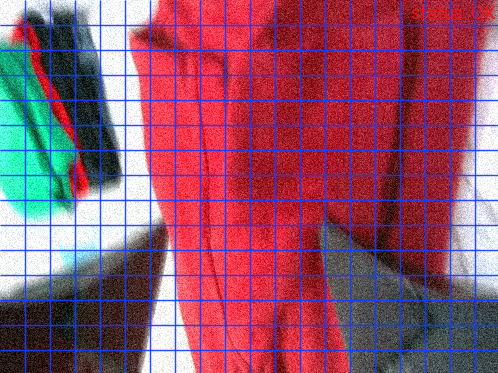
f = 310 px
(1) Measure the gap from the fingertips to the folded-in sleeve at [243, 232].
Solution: 0.2 inches.
